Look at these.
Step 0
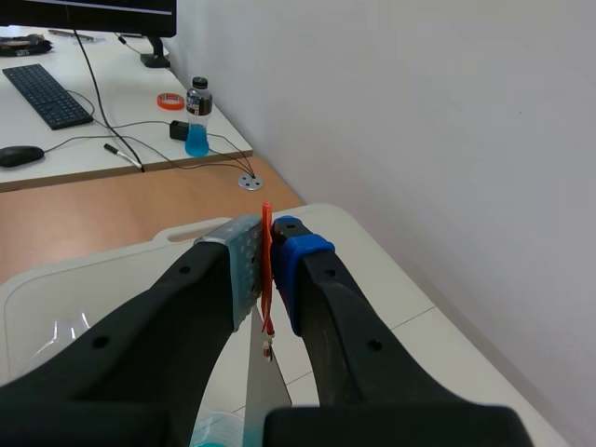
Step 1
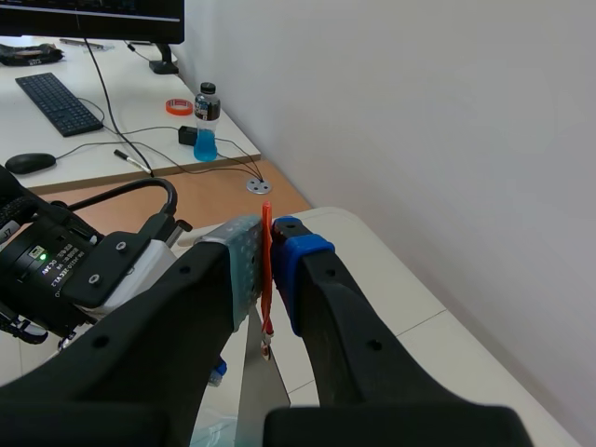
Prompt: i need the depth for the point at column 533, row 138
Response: 0.530 m

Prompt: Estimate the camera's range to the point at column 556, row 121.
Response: 0.501 m

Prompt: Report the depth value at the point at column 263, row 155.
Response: 1.195 m

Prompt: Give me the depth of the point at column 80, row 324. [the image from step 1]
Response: 0.201 m

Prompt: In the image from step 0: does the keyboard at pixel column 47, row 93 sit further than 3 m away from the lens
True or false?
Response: false

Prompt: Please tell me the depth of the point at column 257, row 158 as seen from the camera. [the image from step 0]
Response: 1.144 m

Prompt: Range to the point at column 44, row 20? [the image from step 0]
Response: 1.084 m

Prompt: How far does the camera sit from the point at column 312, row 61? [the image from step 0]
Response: 0.869 m

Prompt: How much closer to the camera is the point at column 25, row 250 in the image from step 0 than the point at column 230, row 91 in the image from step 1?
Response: 0.563 m

